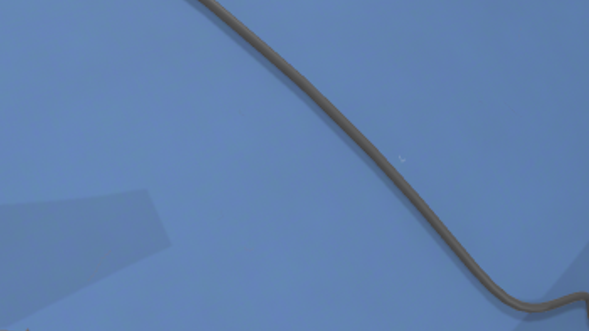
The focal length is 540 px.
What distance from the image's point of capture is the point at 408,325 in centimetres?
23.1

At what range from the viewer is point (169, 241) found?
0.657 ft

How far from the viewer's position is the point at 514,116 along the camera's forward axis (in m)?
0.29

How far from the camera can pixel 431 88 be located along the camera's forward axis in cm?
27.4

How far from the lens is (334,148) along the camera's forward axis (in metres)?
0.24

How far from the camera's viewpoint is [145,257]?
0.20 m

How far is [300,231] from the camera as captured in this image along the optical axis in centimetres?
22.3

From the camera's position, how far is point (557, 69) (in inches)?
12.84
